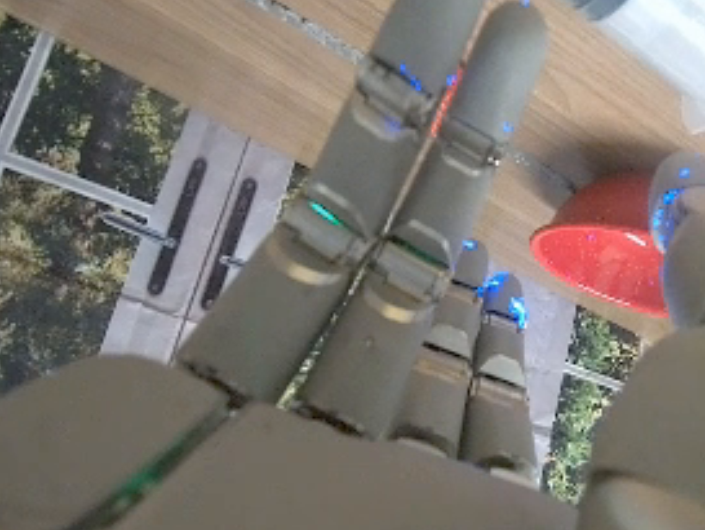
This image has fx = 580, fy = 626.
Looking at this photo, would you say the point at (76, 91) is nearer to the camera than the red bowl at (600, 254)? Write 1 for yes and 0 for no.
0
